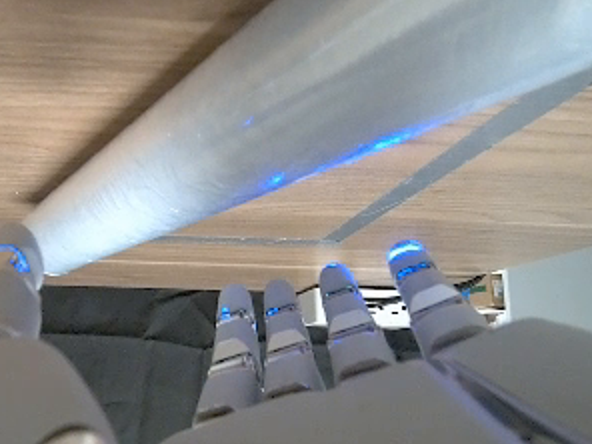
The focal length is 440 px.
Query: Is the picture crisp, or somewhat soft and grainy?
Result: Somewhat soft and grainy
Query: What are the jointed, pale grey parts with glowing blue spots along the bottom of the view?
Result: Robot hand fingers
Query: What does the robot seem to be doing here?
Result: The robot hand seems to be reaching for a silvery cylinder on a wooden surface.
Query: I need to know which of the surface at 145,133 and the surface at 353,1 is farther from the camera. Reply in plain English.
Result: Of the surface at 145,133 and the surface at 353,1, the one sitting further away is the surface at 145,133.
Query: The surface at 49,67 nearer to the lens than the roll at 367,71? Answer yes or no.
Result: no
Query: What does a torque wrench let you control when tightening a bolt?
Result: How much torque is applied
